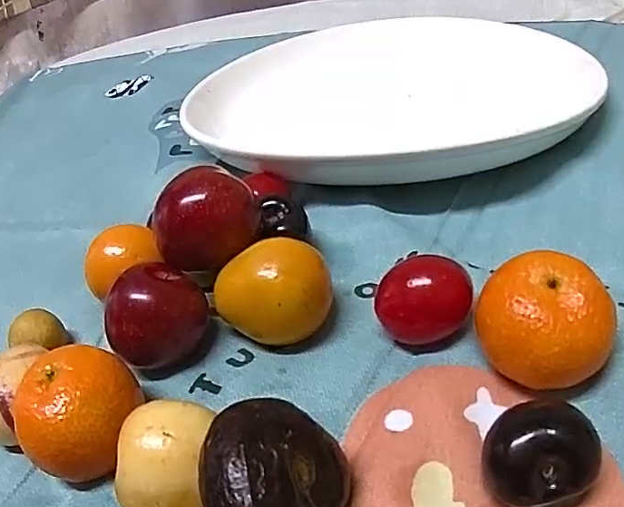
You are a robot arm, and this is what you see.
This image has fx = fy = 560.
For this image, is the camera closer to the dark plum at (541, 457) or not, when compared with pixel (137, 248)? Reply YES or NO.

YES

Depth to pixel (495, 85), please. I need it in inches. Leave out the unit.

13.6

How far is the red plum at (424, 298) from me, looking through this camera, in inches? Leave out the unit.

6.9

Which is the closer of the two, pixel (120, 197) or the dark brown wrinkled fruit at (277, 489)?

dark brown wrinkled fruit at (277, 489)

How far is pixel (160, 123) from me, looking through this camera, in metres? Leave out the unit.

0.389

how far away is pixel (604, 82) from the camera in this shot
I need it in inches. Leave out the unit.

10.7

